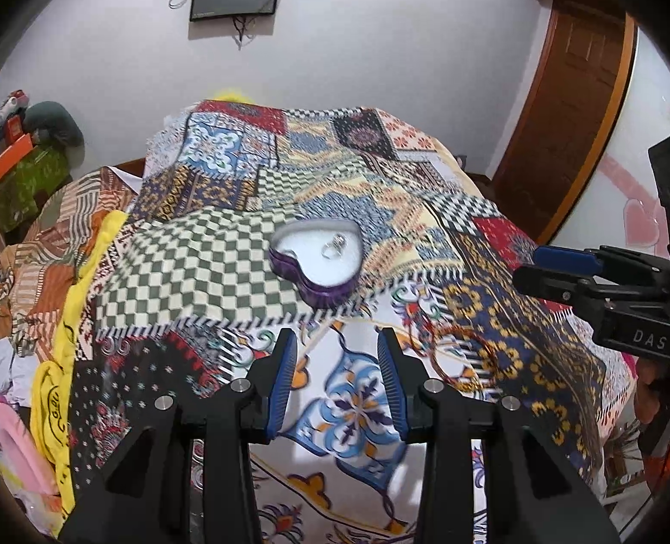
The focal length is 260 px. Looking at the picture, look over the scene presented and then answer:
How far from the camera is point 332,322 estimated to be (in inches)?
9.44

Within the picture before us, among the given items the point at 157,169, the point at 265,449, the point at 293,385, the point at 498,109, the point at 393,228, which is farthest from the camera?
the point at 498,109

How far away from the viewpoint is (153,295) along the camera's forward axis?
22.4cm

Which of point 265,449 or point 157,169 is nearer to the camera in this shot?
point 265,449

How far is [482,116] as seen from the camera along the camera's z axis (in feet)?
4.882

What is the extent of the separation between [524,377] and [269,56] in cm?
144.9

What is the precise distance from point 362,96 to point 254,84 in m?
0.601

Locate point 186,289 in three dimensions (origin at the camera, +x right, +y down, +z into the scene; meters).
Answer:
(-0.146, 0.018, 0.229)

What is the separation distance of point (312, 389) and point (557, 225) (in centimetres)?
136.7

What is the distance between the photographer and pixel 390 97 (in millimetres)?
1275

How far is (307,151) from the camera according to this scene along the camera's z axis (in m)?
0.569

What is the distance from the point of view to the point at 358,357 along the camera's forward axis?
194mm

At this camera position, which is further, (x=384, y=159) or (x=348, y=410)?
(x=384, y=159)

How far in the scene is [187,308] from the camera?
0.722ft

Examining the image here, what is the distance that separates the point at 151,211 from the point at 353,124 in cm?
59.3

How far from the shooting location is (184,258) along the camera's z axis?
0.248 meters

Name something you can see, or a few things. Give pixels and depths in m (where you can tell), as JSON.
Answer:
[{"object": "heart-shaped tin", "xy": [317, 264], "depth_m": 0.257}, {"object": "raised setting", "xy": [336, 247], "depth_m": 0.272}, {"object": "bed", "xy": [209, 268], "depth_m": 0.254}, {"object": "thin gold-coloured bangle", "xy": [462, 358]}]

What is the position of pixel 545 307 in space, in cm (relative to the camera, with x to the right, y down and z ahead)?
(24.8, 4.3, 23.6)
